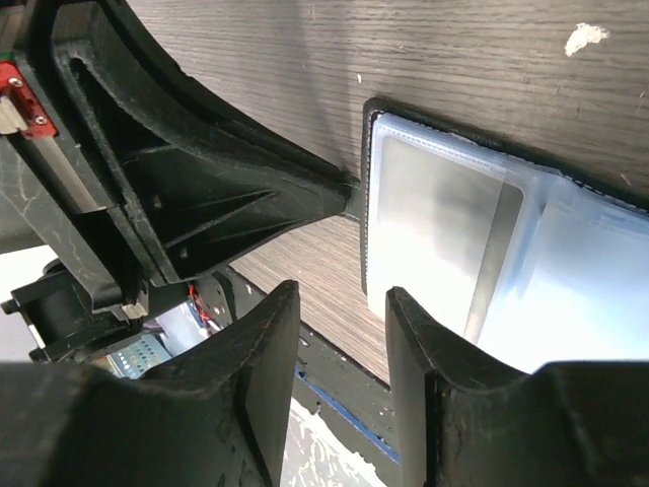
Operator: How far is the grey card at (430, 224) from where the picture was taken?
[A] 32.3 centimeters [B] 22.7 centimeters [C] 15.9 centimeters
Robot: [C] 15.9 centimeters
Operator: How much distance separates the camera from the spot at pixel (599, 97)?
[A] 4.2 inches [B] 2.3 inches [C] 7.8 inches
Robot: [A] 4.2 inches
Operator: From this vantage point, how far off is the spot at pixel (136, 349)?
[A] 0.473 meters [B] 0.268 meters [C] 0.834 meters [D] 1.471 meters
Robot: [C] 0.834 meters
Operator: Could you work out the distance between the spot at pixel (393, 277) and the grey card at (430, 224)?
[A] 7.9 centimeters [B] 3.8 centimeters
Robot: [B] 3.8 centimeters
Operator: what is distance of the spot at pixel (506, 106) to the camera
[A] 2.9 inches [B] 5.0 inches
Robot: [B] 5.0 inches
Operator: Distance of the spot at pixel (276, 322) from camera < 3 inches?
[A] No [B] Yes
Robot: [A] No
